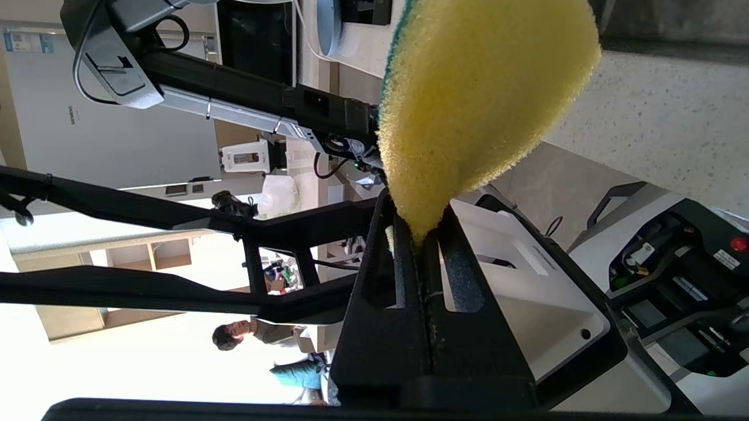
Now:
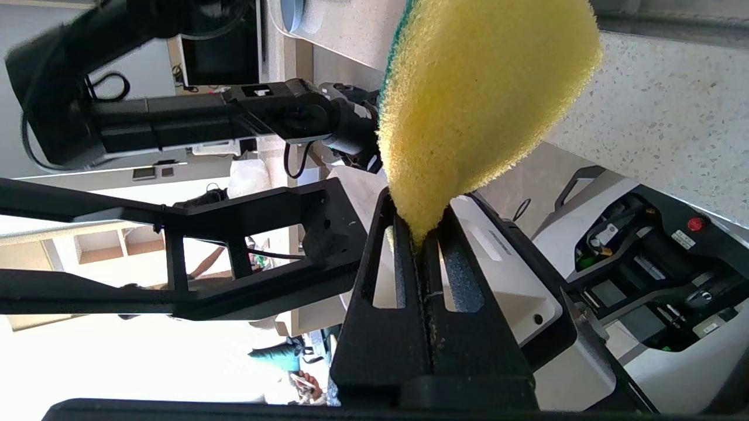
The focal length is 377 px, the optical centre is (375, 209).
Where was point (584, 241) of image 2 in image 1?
[619, 260]
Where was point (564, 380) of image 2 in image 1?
[615, 396]
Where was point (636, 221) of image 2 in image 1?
[674, 240]
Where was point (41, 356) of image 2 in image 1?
[73, 366]
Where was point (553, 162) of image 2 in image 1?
[584, 180]
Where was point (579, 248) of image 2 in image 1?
[613, 267]
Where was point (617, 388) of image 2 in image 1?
[672, 405]
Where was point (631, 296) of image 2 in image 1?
[671, 317]
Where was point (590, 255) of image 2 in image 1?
[625, 274]
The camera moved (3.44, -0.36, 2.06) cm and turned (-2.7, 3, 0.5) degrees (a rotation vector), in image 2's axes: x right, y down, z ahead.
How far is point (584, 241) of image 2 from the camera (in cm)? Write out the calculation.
In image 1: (619, 260)
Lens distortion: small
Without the rotation = (619, 260) rotated by (2.7, -3, -0.5) degrees = (591, 239)
Disparity in x = 591 − 584 = 7 px, too small to triangulate
Depth ≈ 104.1 cm
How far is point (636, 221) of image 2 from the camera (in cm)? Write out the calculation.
In image 1: (674, 240)
Lens distortion: small
Without the rotation = (674, 240) rotated by (2.7, -3, -0.5) degrees = (643, 219)
Disparity in x = 643 − 636 = 7 px, too small to triangulate
Depth ≈ 91.6 cm
